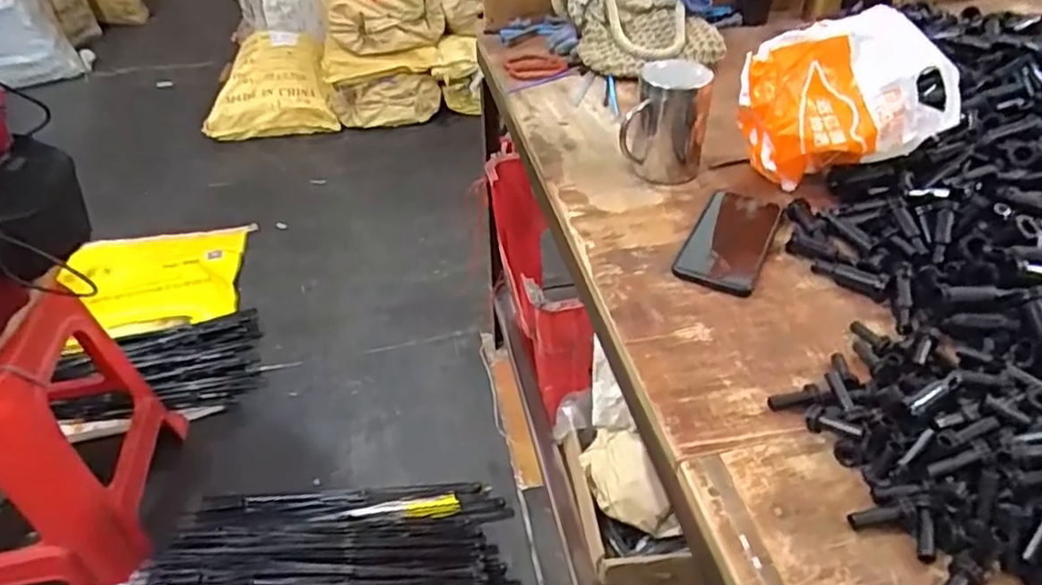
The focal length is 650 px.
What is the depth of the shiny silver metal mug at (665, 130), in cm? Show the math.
Opposite edges: (665, 59), (665, 185)
Physical size ≈ 14.1 cm
Size in pixels = 185 - 59 = 126 px
Distance = focal length · physical size / size in pixels = 650 · 14.1 / 126 = 72.7 cm
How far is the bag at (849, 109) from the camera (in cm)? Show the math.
Opposite edges: (740, 132), (955, 65)
Physical size ≈ 23.9 cm
Size in pixels = √((955 - 740)² + (132 - 65)²) = 225 px
Distance = focal length · physical size / size in pixels = 650 · 23.9 / 225 = 69.0 cm
